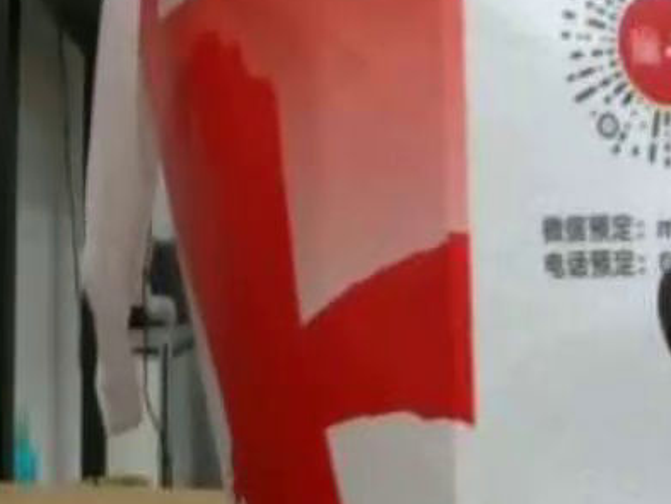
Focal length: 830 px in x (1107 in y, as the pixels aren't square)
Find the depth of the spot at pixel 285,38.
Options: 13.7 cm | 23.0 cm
23.0 cm

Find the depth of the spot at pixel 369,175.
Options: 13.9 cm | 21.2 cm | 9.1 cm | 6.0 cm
21.2 cm

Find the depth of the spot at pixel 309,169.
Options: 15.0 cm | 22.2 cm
22.2 cm

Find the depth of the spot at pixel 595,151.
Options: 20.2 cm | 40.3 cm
20.2 cm

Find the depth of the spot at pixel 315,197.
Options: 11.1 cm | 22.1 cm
22.1 cm

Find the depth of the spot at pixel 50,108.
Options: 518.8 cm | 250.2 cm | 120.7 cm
120.7 cm

